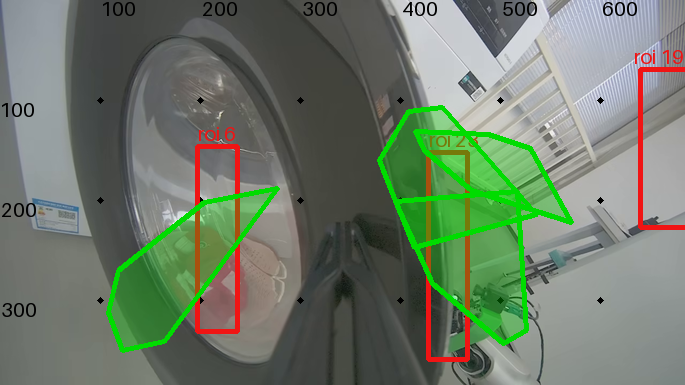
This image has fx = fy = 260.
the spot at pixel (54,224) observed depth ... 398 mm
